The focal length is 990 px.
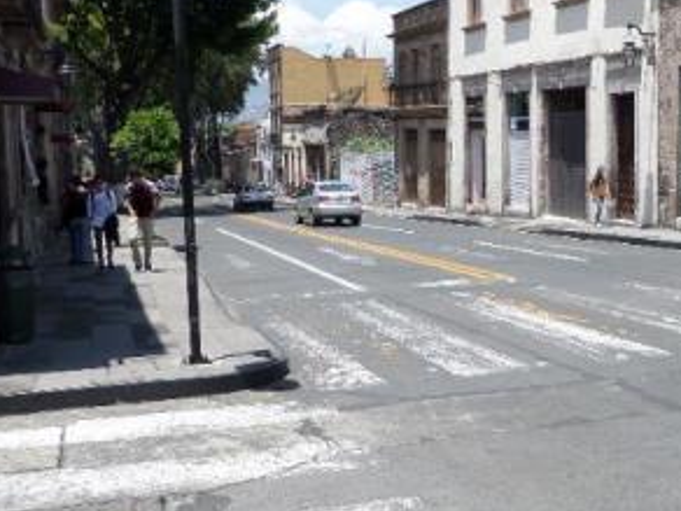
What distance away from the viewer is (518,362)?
345 inches

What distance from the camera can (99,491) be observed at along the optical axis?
5.83 m

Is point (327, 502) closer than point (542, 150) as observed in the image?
Yes

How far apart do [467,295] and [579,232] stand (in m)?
12.7

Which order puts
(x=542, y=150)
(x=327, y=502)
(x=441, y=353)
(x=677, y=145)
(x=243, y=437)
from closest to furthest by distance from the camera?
(x=327, y=502) → (x=243, y=437) → (x=441, y=353) → (x=677, y=145) → (x=542, y=150)

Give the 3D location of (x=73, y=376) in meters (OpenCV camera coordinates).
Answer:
(-2.28, 1.04, 8.57)

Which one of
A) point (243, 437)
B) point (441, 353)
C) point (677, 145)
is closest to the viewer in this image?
point (243, 437)

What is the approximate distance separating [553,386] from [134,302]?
24.2ft

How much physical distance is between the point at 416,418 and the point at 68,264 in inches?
530

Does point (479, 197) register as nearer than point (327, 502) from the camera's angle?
No

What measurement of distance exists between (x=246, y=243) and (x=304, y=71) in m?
44.0

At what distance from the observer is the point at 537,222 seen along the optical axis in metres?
29.4

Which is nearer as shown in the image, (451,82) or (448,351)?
(448,351)

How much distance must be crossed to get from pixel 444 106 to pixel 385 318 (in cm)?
2971

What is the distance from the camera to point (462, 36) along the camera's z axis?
35.7 m

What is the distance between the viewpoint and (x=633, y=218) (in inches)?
1029

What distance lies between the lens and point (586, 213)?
28.4 metres

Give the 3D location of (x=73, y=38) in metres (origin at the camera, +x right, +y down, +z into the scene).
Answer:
(-10.97, -8.94, 41.04)

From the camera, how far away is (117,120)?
41737 millimetres

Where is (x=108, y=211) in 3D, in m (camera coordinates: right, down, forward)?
(-4.39, -0.84, 18.92)

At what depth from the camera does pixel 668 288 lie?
43.6ft

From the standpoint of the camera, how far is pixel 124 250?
23.0 metres

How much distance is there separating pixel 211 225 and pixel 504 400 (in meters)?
28.0
